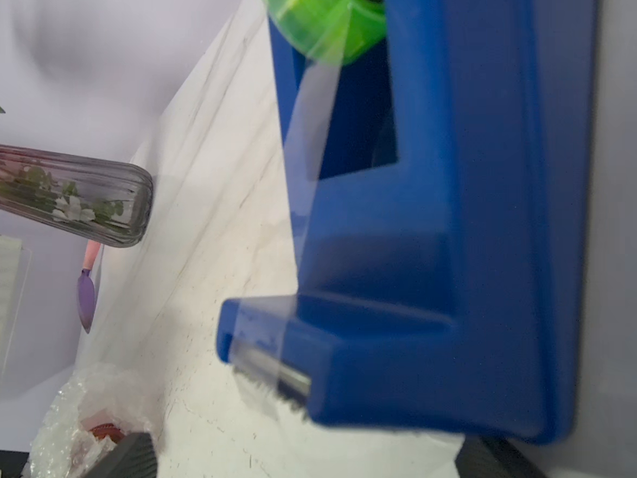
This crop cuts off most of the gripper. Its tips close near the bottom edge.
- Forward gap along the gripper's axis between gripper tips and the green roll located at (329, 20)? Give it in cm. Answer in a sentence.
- The axial distance from the jaws to the green roll located at (329, 20) is 2.3 cm.
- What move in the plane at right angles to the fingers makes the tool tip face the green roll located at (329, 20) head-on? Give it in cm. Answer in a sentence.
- Relative to where the gripper currently aims, the green roll located at (329, 20) lies 0.4 cm right and 9.3 cm up.
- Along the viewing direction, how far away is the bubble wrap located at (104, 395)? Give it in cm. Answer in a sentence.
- The range from the camera to the bubble wrap located at (104, 395) is 28.5 cm.
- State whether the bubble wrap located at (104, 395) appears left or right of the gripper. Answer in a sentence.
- In this image, the bubble wrap located at (104, 395) sits on the gripper's left.
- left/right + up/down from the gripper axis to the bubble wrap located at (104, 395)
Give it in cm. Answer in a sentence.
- Aligning the claw with the bubble wrap located at (104, 395) in the tool frame takes 16.0 cm left and 13.8 cm down.
